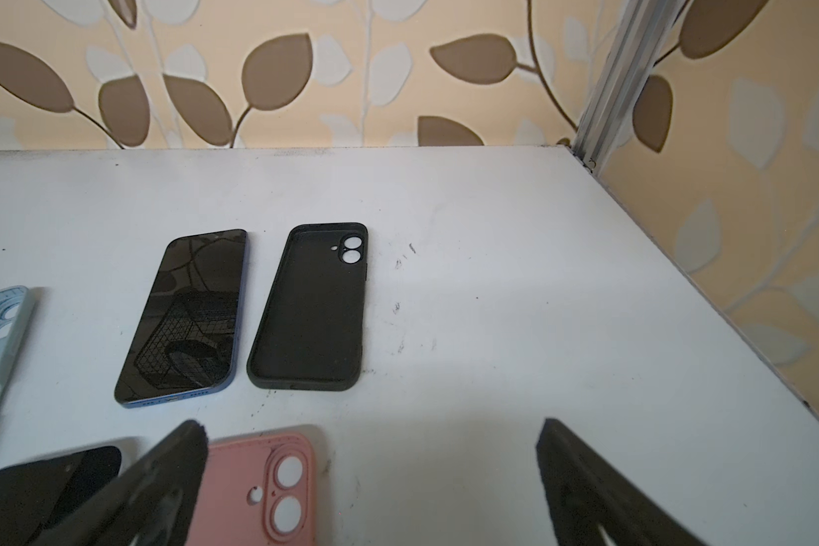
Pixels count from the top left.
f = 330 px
| fingertip move to the pink silicone phone case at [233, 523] (inches) | 3 left / 4 down / 1 forward |
